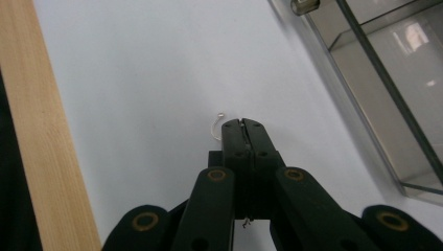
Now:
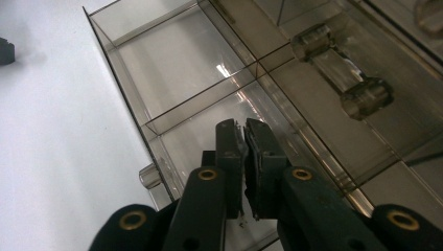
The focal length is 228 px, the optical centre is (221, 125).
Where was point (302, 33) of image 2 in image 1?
moved
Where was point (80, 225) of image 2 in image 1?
[202, 17]
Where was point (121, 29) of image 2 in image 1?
out of view
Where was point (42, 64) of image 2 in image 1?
out of view
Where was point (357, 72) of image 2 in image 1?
out of view
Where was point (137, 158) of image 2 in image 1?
out of view
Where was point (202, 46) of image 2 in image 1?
out of view
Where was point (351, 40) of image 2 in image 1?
out of view
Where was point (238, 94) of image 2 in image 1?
out of view
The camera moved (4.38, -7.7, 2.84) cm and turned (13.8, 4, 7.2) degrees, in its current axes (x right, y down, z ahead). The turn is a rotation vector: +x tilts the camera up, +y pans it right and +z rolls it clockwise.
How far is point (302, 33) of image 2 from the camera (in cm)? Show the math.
Same point in image 1: it moved, so can't triangulate
Depth by eye ≈ 7.4 cm
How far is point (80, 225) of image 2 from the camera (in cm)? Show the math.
Same point in image 1: (202, 17)
Lens distortion: small
With the camera's turn undone = (202, 17) rotated by (-13.8, -4, -7.2) degrees = (179, 81)
Parallax in y = 81 - 225 = -144 px
Pixels from centre = 81 - 125 = -44 px
Depth = (focal length · move down - pixels from centre · move ahead) / parallax = (228 · (-7.7) - (-44) · 2.84) / (-144) = (-1755.6 - (-124.96)) / (-144) = -1630.64 / (-144) = 11.3 cm
